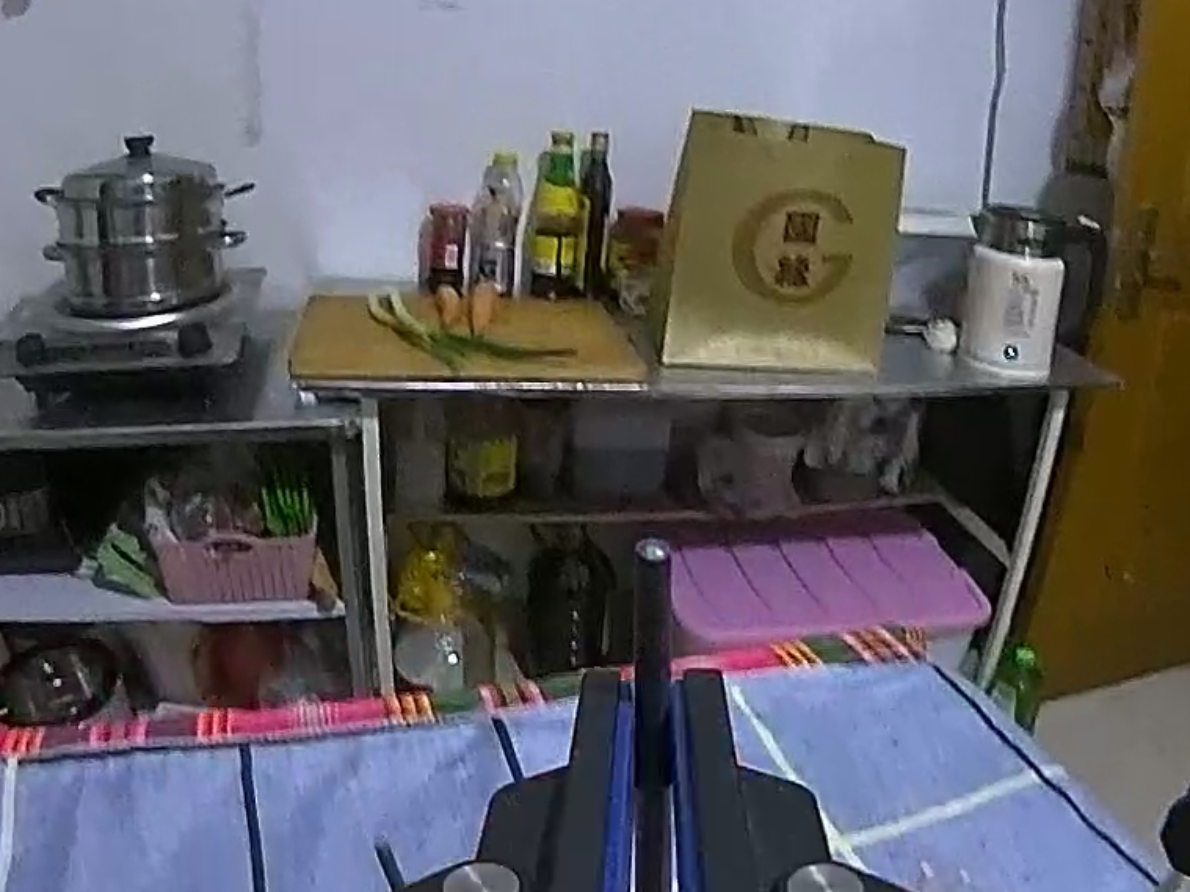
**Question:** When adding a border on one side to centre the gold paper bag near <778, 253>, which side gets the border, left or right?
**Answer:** Right.

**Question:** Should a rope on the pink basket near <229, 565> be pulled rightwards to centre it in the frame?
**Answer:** Yes.

